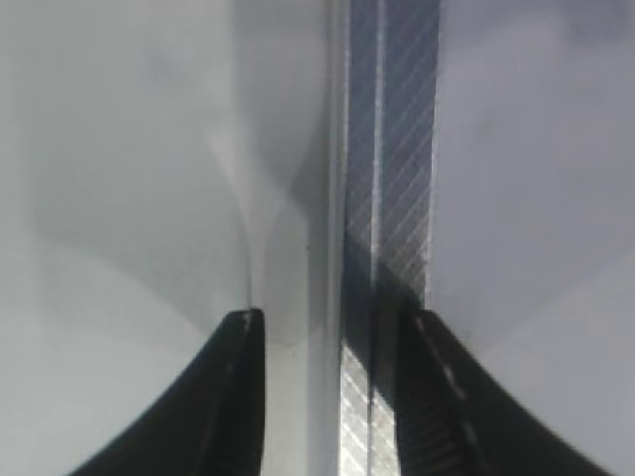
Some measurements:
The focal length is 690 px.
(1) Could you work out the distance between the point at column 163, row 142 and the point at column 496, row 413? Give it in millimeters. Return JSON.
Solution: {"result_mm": 73}
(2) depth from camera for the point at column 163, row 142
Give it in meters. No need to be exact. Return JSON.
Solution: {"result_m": 0.12}
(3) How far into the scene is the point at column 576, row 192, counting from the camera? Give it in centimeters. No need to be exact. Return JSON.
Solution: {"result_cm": 14}
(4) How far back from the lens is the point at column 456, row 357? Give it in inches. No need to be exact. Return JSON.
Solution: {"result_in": 4}
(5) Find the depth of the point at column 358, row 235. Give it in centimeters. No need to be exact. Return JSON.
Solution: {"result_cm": 13}
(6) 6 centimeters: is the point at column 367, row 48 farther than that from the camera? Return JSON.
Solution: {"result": true}
